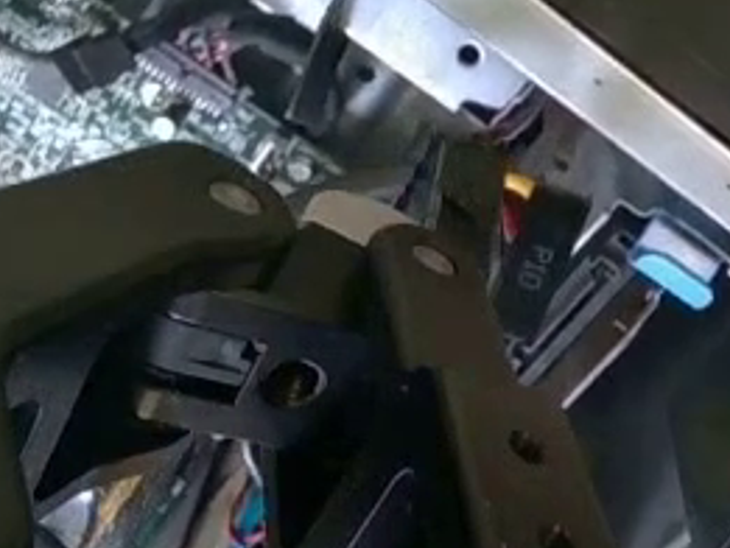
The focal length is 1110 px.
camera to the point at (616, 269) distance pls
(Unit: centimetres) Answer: About 20 cm
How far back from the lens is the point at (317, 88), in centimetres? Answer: About 26 cm
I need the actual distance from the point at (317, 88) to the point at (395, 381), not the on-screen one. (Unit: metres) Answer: About 0.17 m
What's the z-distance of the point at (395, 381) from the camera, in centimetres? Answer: About 10 cm
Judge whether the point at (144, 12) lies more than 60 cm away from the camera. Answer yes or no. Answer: No
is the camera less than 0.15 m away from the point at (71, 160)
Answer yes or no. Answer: No
